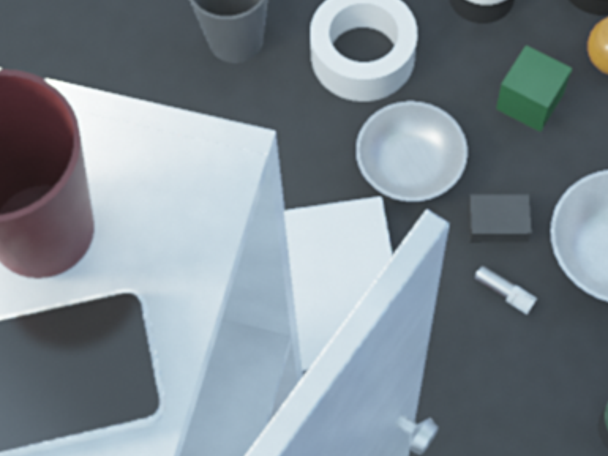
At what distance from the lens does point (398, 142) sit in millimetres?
1406

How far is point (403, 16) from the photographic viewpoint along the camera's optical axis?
1418 mm

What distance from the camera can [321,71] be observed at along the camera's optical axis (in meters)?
1.42

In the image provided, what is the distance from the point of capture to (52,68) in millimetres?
1461

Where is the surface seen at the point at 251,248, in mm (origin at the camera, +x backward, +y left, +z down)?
(-845, 34, 13)

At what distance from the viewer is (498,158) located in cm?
140.0

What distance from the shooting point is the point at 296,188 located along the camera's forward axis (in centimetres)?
139.3

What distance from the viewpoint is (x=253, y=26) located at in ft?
4.55

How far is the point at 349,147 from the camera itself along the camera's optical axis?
55.53 inches

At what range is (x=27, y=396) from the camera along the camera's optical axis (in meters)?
0.65

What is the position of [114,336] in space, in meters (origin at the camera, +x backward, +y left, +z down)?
(-0.663, 0.095, 0.055)
